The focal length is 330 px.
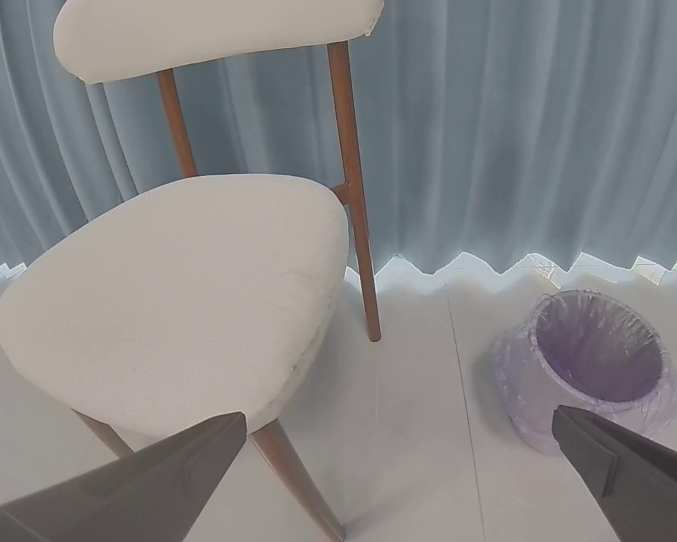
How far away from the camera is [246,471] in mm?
559

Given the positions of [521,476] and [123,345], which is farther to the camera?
[521,476]

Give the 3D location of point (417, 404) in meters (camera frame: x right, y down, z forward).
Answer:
(0.151, 0.269, 0.625)

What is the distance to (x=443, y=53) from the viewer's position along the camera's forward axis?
1.694 ft

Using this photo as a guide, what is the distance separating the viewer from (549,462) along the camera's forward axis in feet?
1.56

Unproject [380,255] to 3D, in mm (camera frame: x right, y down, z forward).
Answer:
(112, -43, 889)

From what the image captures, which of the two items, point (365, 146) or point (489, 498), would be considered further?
point (365, 146)

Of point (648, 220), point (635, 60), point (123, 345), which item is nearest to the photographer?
point (123, 345)

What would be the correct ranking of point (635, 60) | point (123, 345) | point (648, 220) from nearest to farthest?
point (123, 345) < point (635, 60) < point (648, 220)

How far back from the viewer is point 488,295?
2.701 ft

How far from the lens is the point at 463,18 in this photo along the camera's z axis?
0.49 metres

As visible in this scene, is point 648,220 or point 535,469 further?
point 648,220

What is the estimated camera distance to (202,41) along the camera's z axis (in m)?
0.37

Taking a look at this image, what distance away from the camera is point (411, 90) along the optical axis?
627mm

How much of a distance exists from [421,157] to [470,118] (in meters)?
0.14

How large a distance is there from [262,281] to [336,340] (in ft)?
1.74

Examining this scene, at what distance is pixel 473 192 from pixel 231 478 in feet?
2.74

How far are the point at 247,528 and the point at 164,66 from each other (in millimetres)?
733

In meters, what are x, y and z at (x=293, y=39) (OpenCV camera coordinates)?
(-0.063, -0.274, 0.345)

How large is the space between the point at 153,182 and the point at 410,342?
0.75m

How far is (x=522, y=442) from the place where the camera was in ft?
1.70

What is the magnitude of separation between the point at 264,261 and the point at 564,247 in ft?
2.78

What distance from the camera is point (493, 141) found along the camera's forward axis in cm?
67.8
